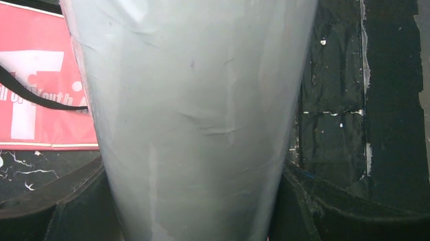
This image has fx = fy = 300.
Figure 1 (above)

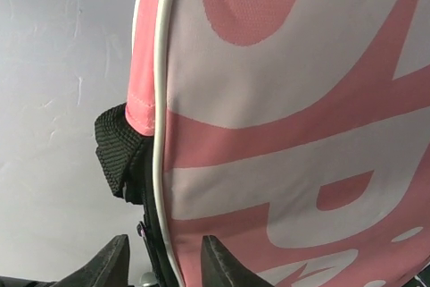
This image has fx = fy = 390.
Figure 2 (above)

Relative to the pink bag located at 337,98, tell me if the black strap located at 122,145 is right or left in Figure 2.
left

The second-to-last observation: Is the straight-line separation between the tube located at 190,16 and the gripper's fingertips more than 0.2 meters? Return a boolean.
false

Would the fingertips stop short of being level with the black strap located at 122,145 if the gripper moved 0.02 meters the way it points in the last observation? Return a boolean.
false

